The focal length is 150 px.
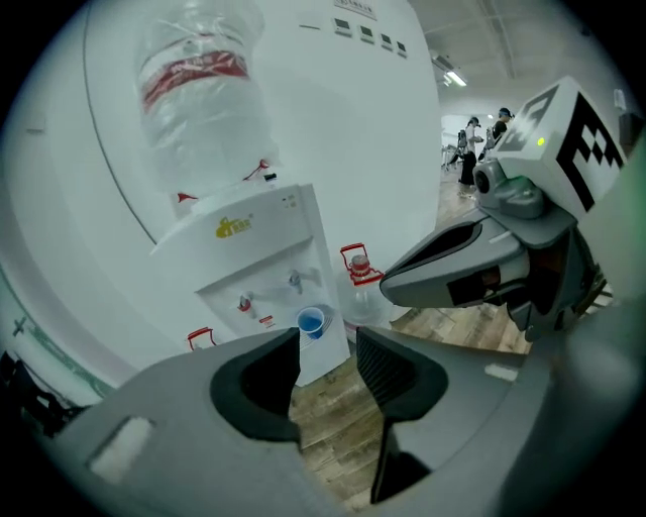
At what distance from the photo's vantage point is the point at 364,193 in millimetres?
632

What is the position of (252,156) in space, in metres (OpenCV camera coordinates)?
(-0.139, -0.190, 0.242)

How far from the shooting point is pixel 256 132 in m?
0.221

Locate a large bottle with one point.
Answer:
(202, 110)

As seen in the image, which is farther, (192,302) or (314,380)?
(314,380)

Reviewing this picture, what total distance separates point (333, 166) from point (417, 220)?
2.548 ft

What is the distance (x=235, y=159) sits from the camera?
222 mm

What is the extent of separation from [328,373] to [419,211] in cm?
114.5

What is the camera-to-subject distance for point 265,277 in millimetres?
303

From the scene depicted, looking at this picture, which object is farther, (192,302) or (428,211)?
(428,211)

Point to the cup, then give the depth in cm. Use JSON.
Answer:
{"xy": [311, 324], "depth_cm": 38.8}

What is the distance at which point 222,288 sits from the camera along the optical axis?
25.7cm

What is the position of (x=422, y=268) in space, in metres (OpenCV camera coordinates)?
(0.063, 0.008, 0.091)

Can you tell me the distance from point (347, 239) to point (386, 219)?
0.894 feet

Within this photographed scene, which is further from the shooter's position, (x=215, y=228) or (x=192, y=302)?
(x=192, y=302)

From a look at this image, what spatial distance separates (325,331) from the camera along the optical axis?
463mm

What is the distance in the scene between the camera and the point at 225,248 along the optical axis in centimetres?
21.0

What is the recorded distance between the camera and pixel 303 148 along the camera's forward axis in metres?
0.429

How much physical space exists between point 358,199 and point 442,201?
241.7 cm
